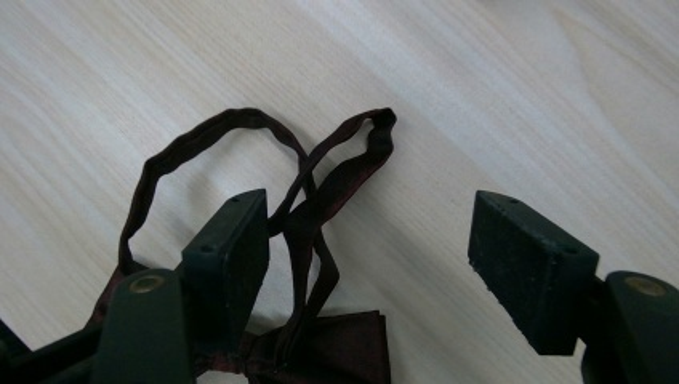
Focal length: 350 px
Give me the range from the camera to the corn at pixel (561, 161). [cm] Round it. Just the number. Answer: not in frame
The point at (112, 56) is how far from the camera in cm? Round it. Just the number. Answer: 15
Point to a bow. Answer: (329, 356)
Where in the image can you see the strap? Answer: (321, 184)
